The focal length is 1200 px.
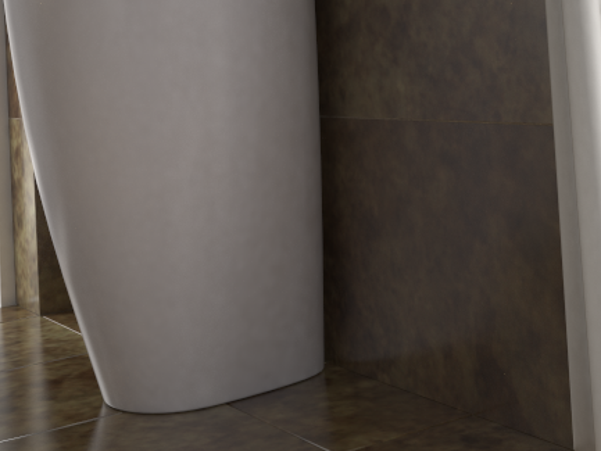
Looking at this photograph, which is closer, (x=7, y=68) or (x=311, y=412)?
(x=311, y=412)

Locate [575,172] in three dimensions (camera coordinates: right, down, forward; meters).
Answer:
(0.28, -0.05, 1.27)

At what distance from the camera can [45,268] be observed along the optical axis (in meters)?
2.34

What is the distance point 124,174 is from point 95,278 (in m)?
0.15

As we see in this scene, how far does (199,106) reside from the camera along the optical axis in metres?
1.55

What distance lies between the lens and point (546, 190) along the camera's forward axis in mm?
1403

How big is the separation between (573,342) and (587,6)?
13.7 inches

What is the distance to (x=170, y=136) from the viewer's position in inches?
61.0

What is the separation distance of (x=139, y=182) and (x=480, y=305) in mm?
450

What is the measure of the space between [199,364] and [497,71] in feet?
1.83

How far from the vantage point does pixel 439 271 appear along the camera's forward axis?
160cm

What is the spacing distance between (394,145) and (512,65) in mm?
271

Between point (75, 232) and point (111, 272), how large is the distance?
2.8 inches

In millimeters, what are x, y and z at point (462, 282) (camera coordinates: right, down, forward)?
(202, 66, 1564)

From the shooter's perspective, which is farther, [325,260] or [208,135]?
[325,260]

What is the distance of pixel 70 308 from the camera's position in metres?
2.37

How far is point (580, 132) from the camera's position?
1252 mm

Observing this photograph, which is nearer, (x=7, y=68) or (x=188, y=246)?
(x=188, y=246)

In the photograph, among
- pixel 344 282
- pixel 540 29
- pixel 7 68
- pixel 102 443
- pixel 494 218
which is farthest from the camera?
pixel 7 68

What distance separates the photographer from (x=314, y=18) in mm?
1690

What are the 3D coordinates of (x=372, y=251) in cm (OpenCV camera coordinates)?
(10, 3, 173)

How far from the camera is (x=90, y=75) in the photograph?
154cm

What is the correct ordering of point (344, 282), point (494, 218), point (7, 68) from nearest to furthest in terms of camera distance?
point (494, 218), point (344, 282), point (7, 68)
